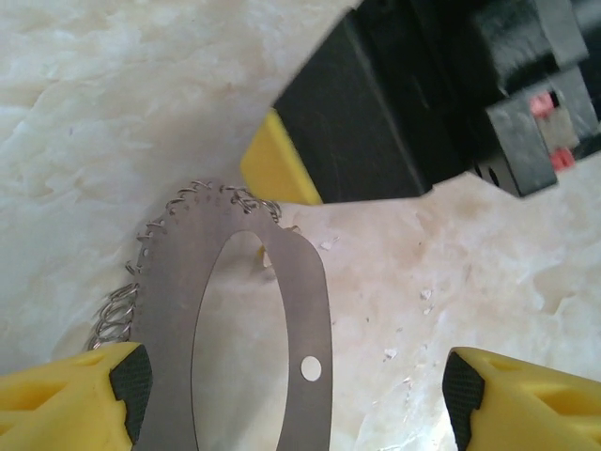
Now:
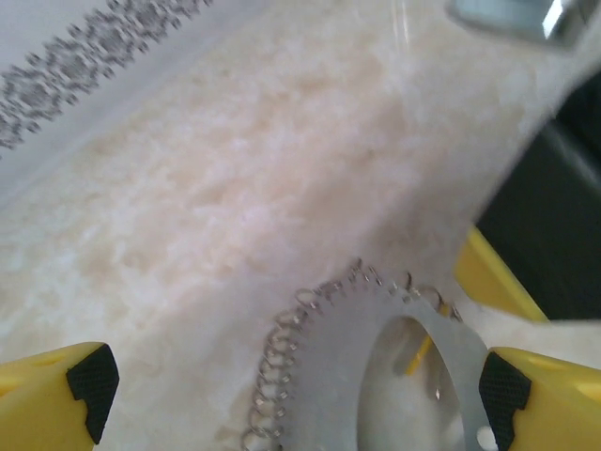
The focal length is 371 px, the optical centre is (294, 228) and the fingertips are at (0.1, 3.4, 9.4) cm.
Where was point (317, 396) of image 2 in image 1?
[160, 327]
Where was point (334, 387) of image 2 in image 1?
[175, 316]
